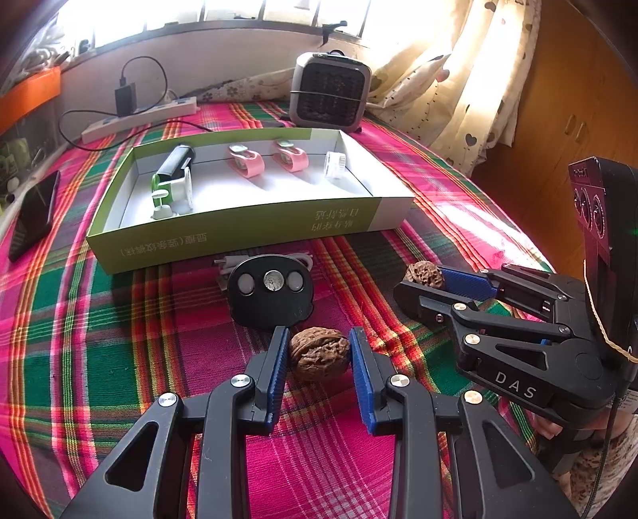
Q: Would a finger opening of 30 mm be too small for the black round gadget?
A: yes
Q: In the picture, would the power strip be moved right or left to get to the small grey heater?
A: right
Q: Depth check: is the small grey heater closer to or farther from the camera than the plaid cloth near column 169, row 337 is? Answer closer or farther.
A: farther
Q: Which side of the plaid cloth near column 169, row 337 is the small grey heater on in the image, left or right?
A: right
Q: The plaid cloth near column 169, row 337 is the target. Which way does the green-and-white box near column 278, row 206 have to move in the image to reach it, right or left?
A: left
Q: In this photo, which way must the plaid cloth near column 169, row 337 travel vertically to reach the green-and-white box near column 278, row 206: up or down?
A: up
